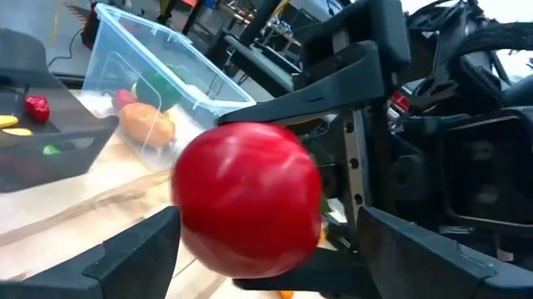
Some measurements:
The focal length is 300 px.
Prompt: Tell me the sideways offset of the tomato at pixel <245, 205> relative to the end effector. Answer in cm. Leave out the unit. Use signs: + is right.
Response: -0.9

Prompt: Homework: in the wrist camera image, how far above or below the gripper axis is the tomato at pixel <245, 205>? Answer in cm. Leave out the unit. Count down as positive.
Response: -0.9

